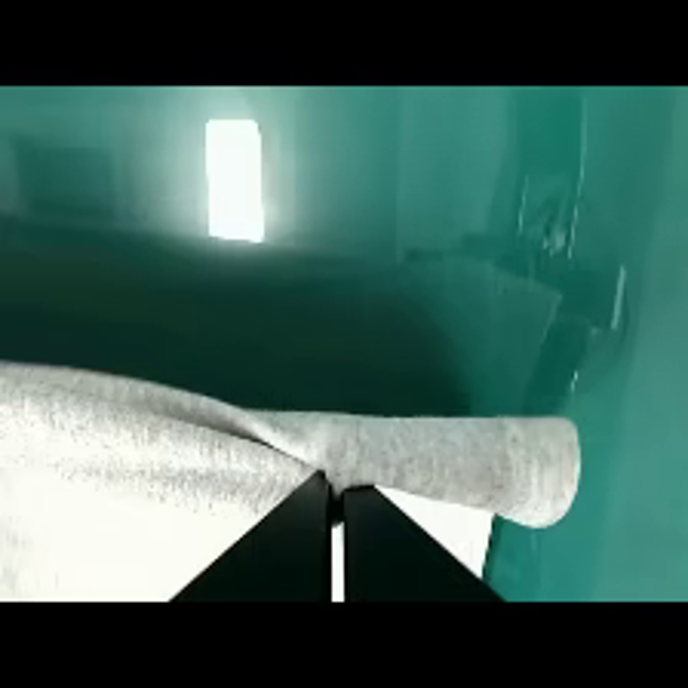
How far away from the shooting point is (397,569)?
117mm

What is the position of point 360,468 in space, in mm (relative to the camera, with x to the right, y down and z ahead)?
(14, 19, 156)

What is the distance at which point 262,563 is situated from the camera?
0.381 ft

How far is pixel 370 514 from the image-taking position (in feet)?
0.458

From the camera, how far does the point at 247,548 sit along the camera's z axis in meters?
0.124

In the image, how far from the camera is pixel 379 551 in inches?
4.91

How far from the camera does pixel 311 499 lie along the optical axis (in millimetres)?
146

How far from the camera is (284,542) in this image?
124 millimetres

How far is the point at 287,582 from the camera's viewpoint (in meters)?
0.110

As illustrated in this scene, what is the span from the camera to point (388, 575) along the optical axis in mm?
116
